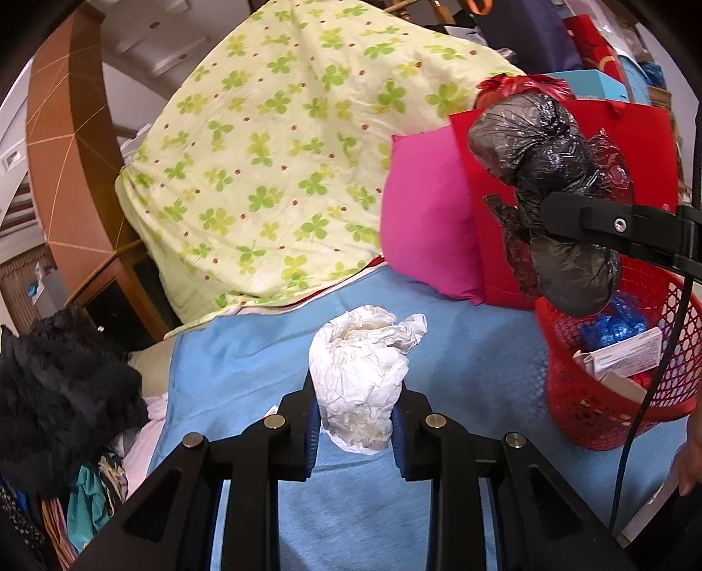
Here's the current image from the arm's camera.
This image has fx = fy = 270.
[INFO] the green clover quilt near (x=285, y=145) vs the pink pillow near (x=426, y=237) farther: the green clover quilt
[INFO] the crumpled white paper wad near (x=364, y=378) camera distance: 9.2 cm
[INFO] the blue sheet near (x=461, y=352) z distance from camera: 37.6 cm
[INFO] depth reading for the spot at (x=555, y=424): 21.6 cm
[INFO] farther target (the spot at (x=446, y=140), the spot at (x=351, y=144)): the spot at (x=351, y=144)
[INFO] measured depth of the spot at (x=463, y=89): 42.3 cm
